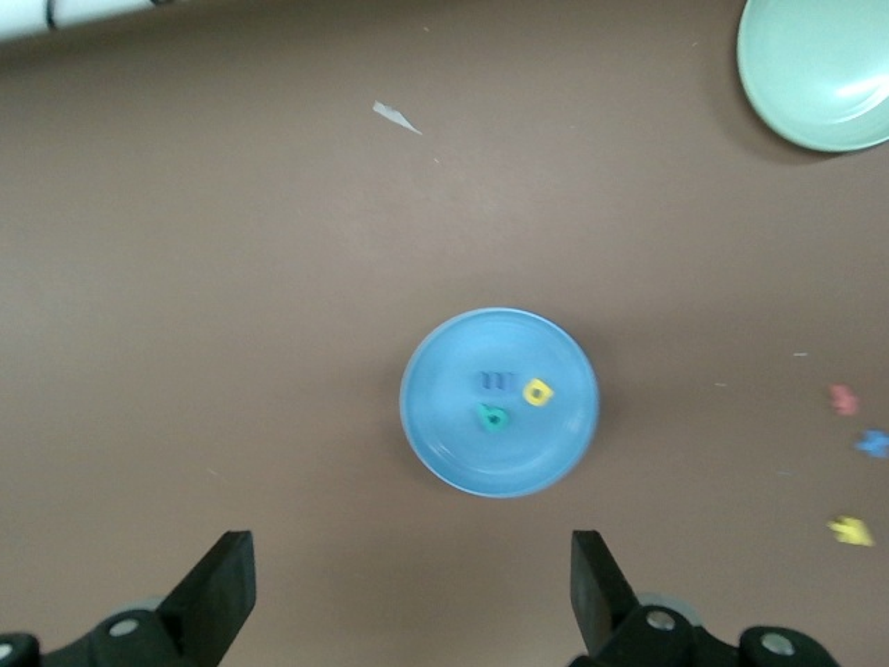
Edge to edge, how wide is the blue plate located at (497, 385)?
About 20.0 cm.
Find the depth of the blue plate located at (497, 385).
About 56.1 cm.
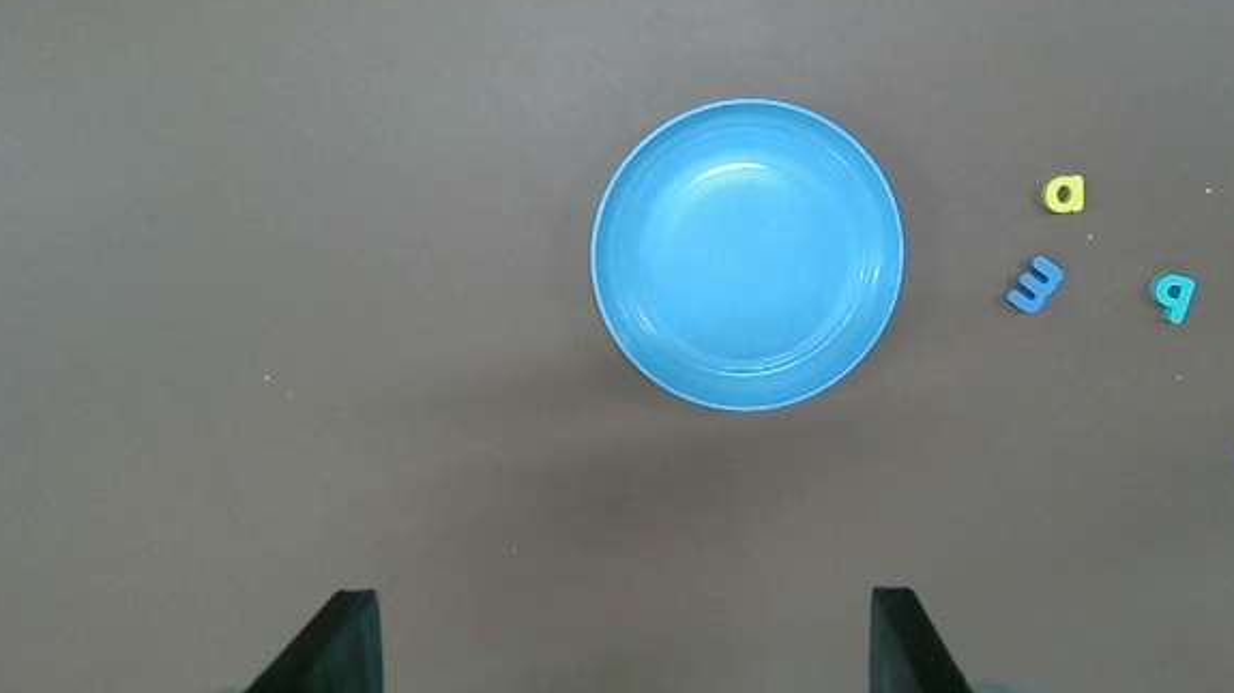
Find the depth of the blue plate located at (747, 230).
About 53.9 cm.
